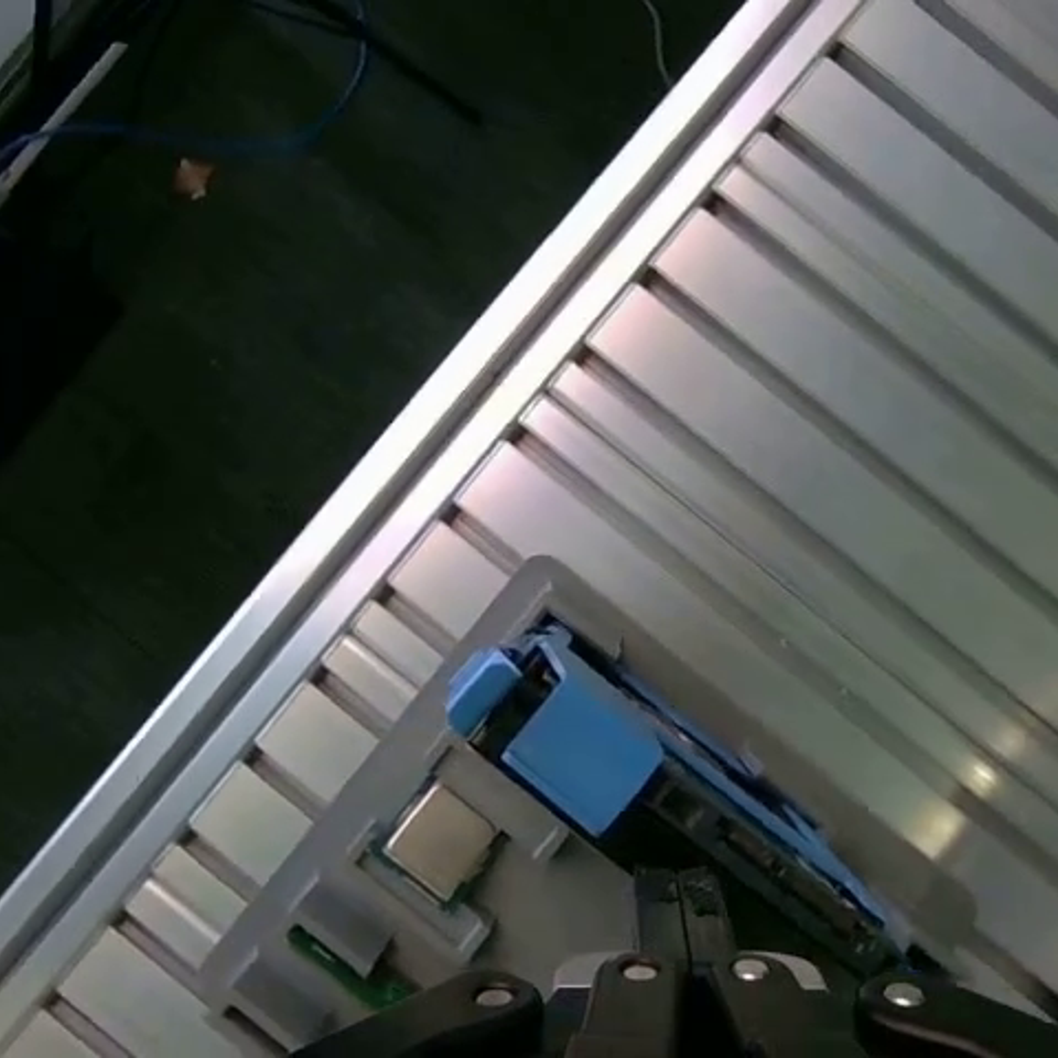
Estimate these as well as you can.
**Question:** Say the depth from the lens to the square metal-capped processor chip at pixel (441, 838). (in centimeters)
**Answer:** ~31 cm

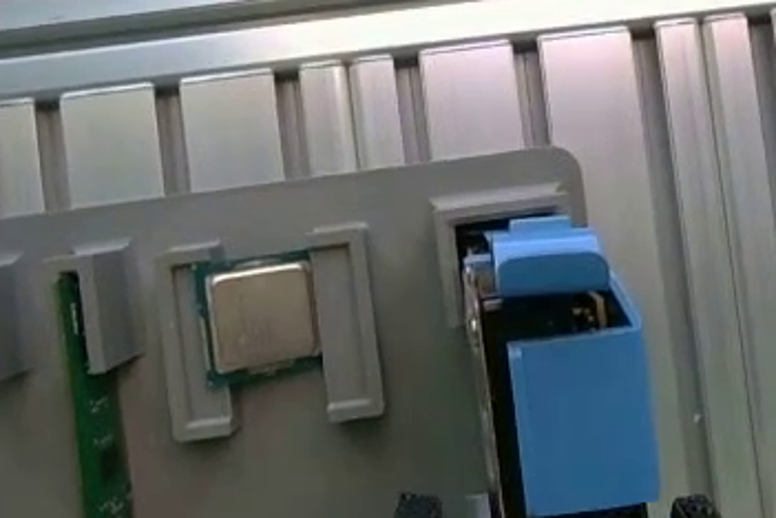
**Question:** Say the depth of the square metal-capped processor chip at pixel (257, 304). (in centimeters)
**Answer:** ~27 cm

